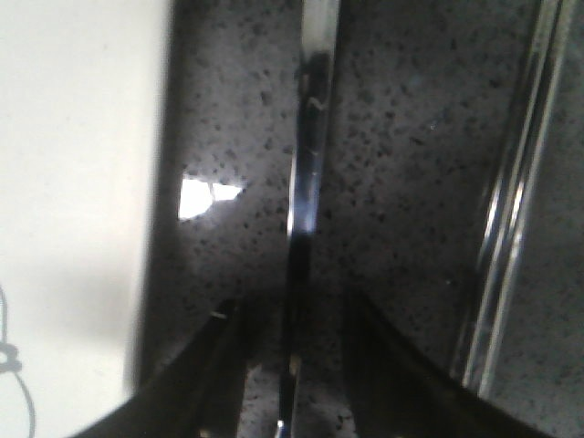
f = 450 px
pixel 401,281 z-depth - 12.3 cm.
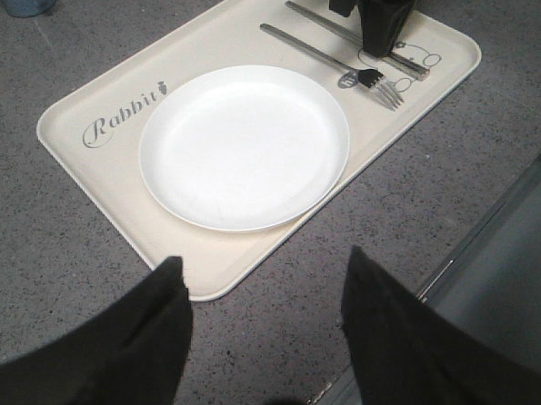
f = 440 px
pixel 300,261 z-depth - 34.6 cm.
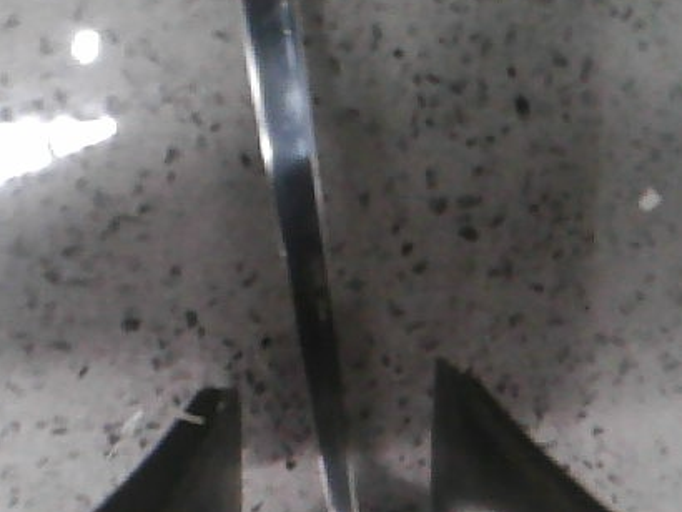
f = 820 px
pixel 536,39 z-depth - 11.9 cm.
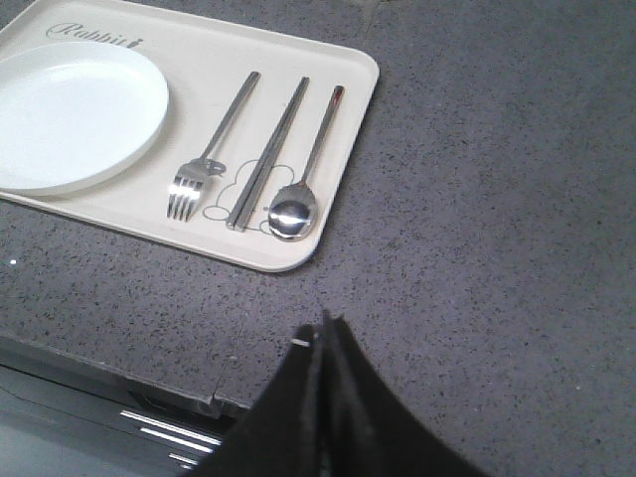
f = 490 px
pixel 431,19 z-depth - 54.6 cm.
